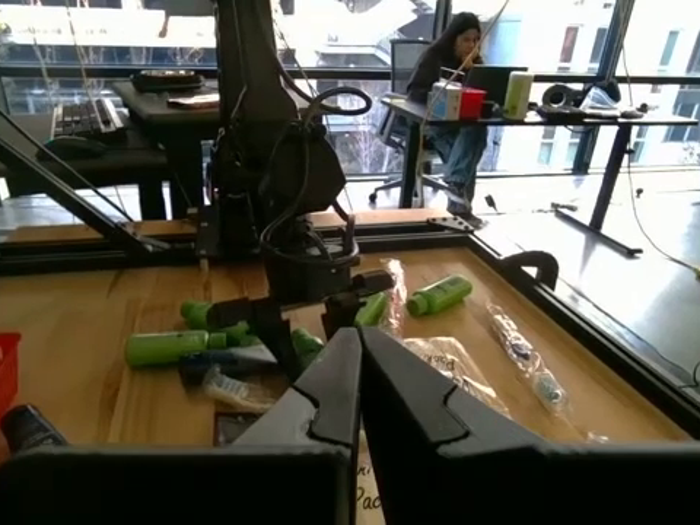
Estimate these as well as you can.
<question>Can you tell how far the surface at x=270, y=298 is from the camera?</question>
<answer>Approx. 0.44m.</answer>
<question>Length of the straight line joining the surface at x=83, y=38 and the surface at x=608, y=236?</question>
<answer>Approx. 3.69m.</answer>
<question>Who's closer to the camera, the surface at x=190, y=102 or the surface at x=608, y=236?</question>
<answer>The surface at x=190, y=102.</answer>
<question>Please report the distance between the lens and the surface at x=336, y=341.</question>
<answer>Approx. 0.09m.</answer>
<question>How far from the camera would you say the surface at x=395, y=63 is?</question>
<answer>Approx. 3.32m.</answer>
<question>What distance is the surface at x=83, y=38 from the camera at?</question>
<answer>Approx. 2.98m.</answer>
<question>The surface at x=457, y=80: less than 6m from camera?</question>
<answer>Yep.</answer>
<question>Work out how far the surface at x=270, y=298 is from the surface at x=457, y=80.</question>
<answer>Approx. 2.46m.</answer>
